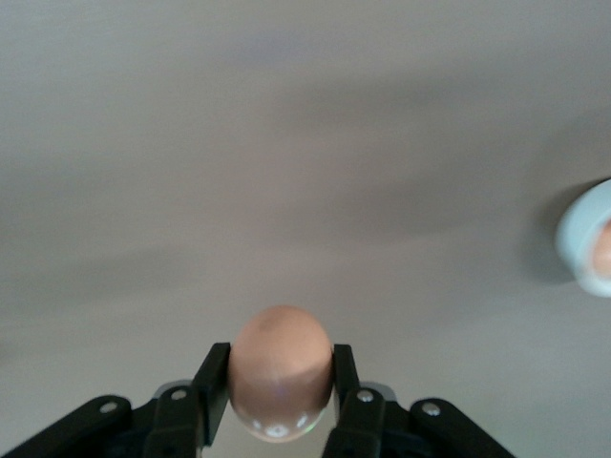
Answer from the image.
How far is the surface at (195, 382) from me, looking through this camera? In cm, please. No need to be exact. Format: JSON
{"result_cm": 13}

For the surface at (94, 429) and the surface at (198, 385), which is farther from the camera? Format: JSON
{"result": "surface at (198, 385)"}

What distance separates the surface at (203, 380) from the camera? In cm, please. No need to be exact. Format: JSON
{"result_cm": 13}

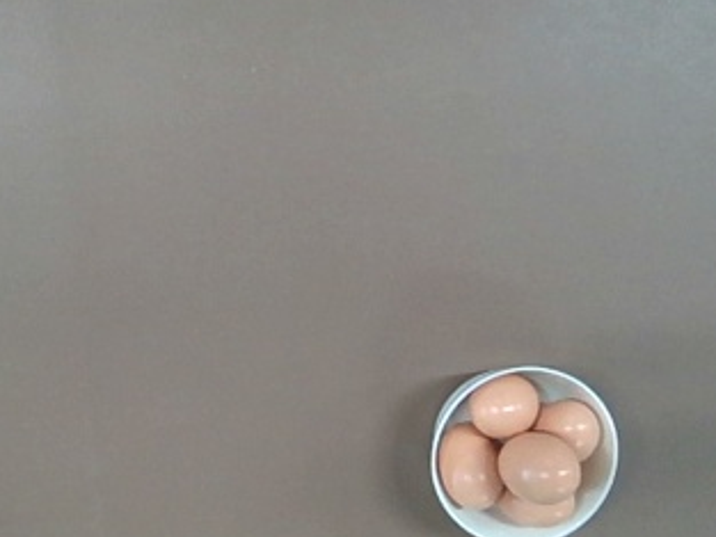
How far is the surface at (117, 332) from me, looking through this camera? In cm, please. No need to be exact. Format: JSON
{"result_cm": 57}

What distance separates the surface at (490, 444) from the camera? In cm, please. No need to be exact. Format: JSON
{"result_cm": 58}

